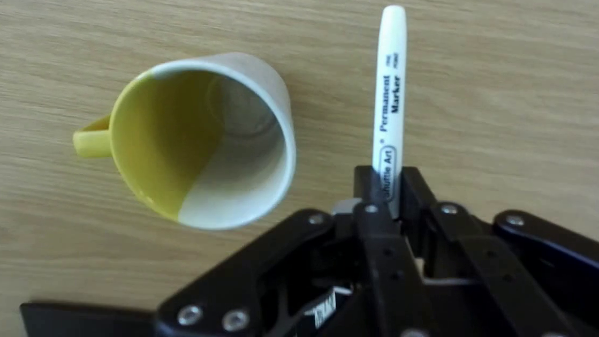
Question: If your eyes travel up the frame, which of the gripped marker at pixel <389, 84> or the mug at pixel <185, 135> is the final one they meet? Return JSON.
Answer: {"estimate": "the gripped marker"}

Question: If the mug at pixel <185, 135> were nudged away from the picture's centre line, which way would it travel, left or right? Return JSON.
Answer: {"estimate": "left"}

Question: With a depth crop keeping only points closer than some threshold, which of the gripped marker at pixel <389, 84> or the mug at pixel <185, 135> could be kept while the other is removed? Return JSON.
Answer: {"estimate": "the gripped marker"}

Question: Scanning the image right to left, which of the gripped marker at pixel <389, 84> or the mug at pixel <185, 135> would the arm reach last? Return JSON.
Answer: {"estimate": "the mug"}

